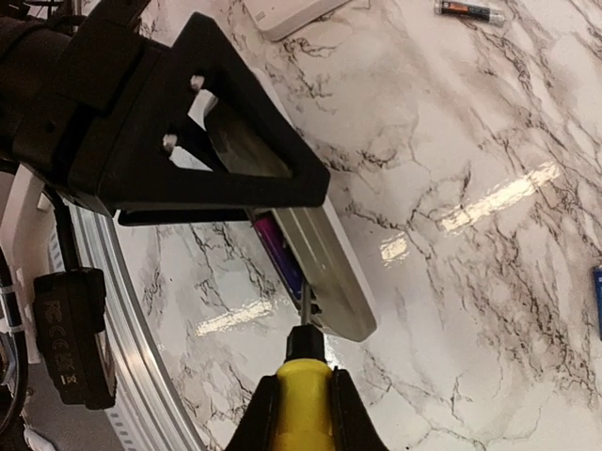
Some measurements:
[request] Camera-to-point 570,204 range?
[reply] 0.128 meters
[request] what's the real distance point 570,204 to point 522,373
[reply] 0.096 meters
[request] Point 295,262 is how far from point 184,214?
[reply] 0.056 meters
